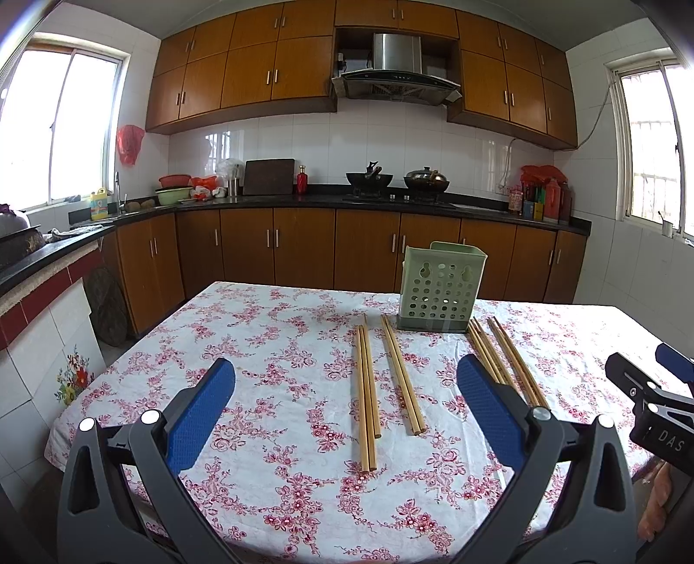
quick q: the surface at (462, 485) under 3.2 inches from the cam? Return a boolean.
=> false
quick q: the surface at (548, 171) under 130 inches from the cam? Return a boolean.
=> true
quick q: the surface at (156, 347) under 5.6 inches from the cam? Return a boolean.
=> false
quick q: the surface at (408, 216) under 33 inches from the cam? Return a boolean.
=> false
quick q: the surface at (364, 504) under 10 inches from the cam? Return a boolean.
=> true
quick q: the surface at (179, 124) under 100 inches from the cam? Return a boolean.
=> true
